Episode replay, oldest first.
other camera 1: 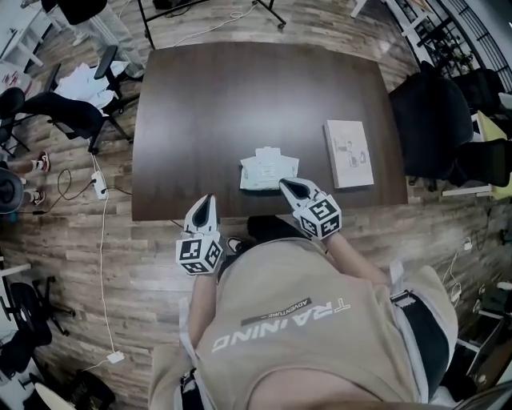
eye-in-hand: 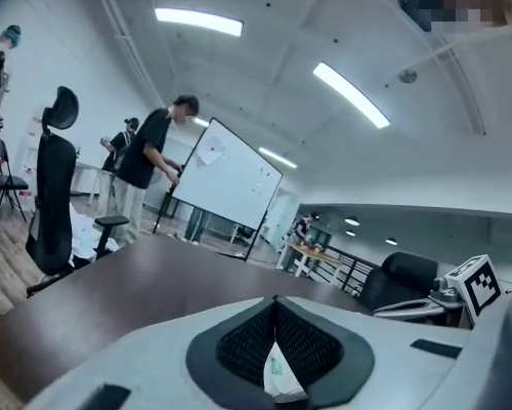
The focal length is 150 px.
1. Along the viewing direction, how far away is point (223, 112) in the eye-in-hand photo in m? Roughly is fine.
~4.5 meters
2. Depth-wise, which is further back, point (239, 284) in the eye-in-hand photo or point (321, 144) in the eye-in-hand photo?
point (321, 144) in the eye-in-hand photo
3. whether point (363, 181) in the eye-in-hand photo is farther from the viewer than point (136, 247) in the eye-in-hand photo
yes
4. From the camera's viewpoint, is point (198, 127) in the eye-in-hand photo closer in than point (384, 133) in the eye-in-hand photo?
no
